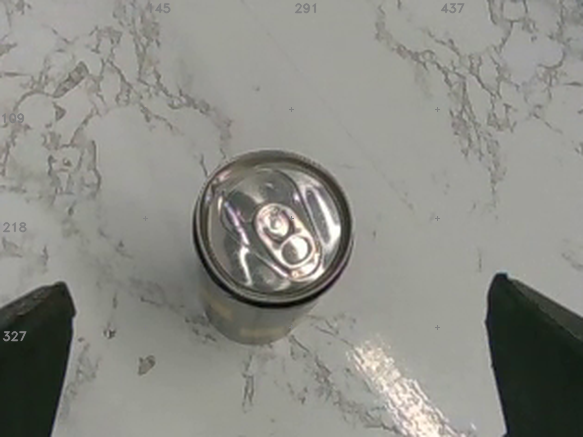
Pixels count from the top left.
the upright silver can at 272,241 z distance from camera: 24.7 cm
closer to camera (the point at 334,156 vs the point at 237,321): The point at 237,321
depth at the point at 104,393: 36.5 cm
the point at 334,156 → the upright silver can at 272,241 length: 17.8 cm
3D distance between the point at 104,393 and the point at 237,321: 11.2 cm
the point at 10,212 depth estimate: 38.7 cm
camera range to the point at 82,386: 36.5 cm
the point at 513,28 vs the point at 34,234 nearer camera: The point at 34,234
